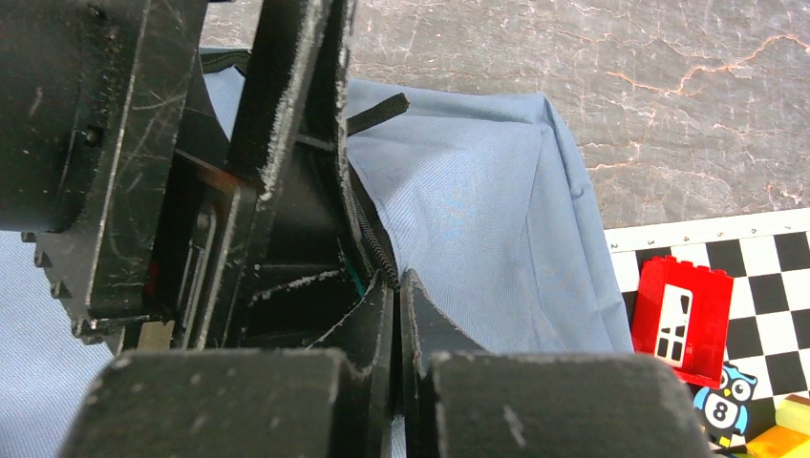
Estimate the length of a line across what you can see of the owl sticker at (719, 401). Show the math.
True size ≈ 4.7 cm
Edges: (699, 391), (747, 416)
Apparent size = √((747 − 699)² + (416 − 391)²) = 54 px
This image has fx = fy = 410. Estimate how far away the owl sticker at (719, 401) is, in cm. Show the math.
Depth = focal length × true size ÷ apparent size = 410 × 4.7 ÷ 54 = 35.7 cm
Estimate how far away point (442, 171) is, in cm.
27.3
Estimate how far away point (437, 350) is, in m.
0.078
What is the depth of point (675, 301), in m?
0.379
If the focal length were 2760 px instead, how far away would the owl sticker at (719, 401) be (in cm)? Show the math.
Depth = focal length × true size ÷ apparent size = 2760 × 4.7 ÷ 54 = 240.2 cm
